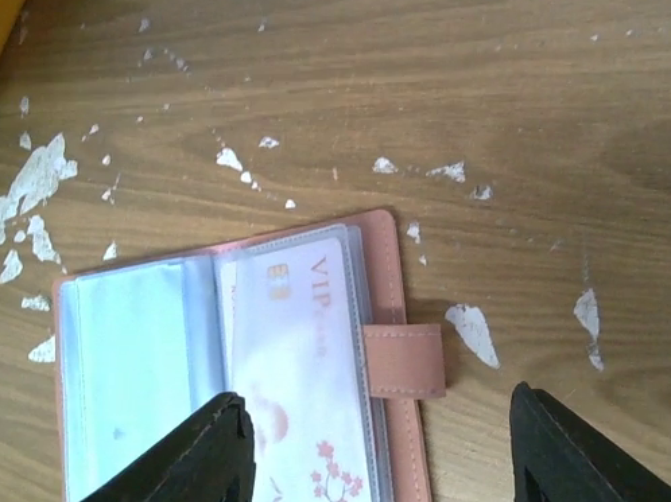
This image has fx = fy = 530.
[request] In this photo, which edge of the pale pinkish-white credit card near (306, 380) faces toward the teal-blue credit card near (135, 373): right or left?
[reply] Left
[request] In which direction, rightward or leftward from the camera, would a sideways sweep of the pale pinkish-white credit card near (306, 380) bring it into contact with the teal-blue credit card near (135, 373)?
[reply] Leftward
